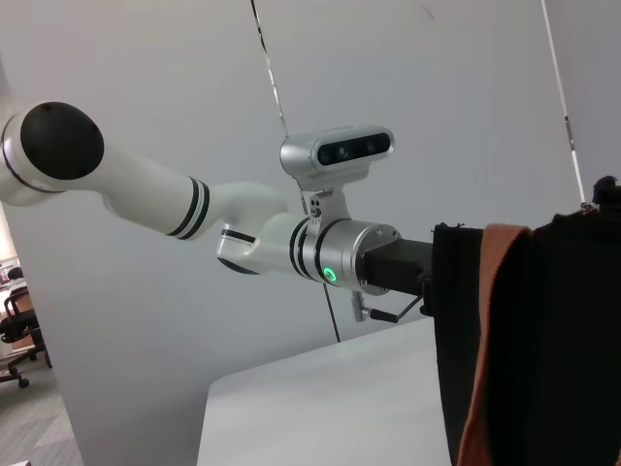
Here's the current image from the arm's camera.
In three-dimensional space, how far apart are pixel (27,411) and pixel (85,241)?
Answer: 270 cm
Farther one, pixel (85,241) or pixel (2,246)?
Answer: pixel (2,246)
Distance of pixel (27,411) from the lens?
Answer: 307 cm
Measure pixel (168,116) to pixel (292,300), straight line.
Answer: 31 cm
